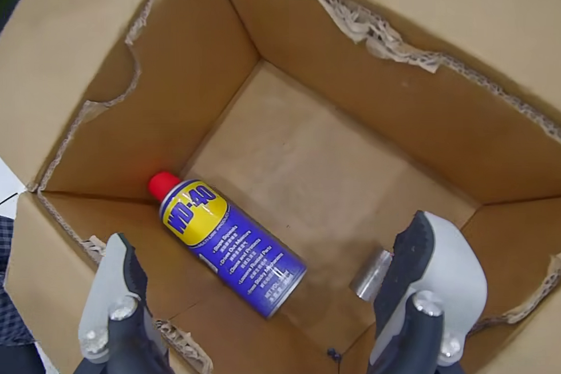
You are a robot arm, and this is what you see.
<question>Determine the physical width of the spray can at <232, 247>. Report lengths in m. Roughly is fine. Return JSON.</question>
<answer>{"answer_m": 0.06}</answer>
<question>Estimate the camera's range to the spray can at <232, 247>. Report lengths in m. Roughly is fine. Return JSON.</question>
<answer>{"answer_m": 0.26}</answer>
